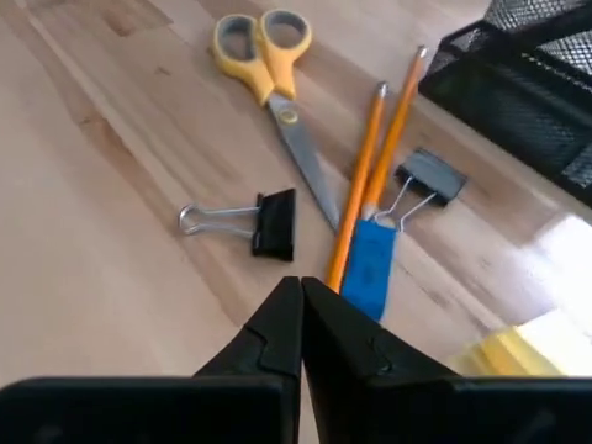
The surface at (x=343, y=310) is less than 20 cm from camera, true?
Yes.

Tell me: the surface at (x=276, y=105) or the blue eraser @ (x=368, y=267), which is nearer the camera?
Pretty sure it's the blue eraser @ (x=368, y=267).

I'm trying to figure out if the surface at (x=215, y=333) or the surface at (x=283, y=205) is closer to the camera. Which?
The surface at (x=215, y=333) is closer to the camera.

Is the surface at (x=460, y=68) nearer to the point the photo was taken from than the surface at (x=70, y=106)?
No.

